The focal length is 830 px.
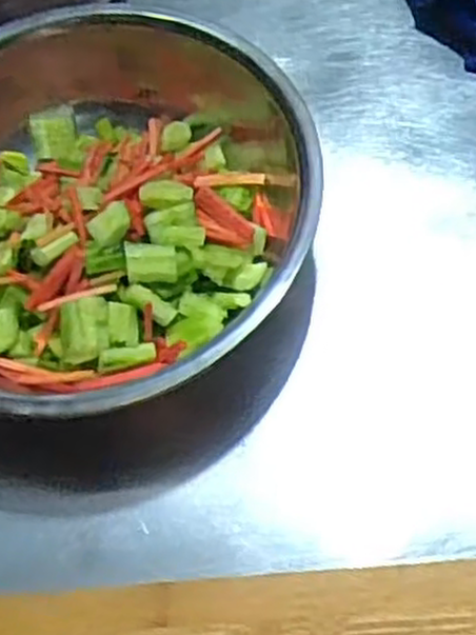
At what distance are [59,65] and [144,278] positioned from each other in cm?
16.4

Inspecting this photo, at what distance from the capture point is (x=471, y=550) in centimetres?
42.2

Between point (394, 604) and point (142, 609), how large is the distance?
0.12 metres

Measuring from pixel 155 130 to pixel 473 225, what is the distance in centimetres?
21.5

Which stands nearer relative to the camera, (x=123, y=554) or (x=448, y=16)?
(x=123, y=554)

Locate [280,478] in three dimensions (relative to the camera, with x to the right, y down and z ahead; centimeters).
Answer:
(2.3, 8.5, 44.7)

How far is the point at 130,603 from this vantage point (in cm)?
40.8

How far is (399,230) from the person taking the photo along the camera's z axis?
51.0cm

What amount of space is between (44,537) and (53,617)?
0.168 ft

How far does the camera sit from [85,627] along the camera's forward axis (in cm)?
40.6

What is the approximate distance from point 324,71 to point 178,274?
208 millimetres

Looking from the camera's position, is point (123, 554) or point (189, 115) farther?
point (189, 115)

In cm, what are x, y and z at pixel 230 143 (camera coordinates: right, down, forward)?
(-0.5, -11.5, 53.8)

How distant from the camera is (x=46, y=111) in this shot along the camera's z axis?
541 millimetres

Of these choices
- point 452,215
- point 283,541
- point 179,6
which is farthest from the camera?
point 179,6

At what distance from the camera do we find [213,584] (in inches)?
15.93

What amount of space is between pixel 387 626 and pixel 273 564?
0.223 ft

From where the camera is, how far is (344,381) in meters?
0.47

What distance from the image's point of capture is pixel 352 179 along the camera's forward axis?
0.52 metres

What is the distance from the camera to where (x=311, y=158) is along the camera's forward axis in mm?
453

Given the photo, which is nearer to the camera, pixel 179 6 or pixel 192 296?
pixel 192 296

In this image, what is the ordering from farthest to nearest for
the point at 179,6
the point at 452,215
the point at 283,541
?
1. the point at 179,6
2. the point at 452,215
3. the point at 283,541

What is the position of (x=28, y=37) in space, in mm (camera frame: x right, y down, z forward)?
(-129, -173, 509)
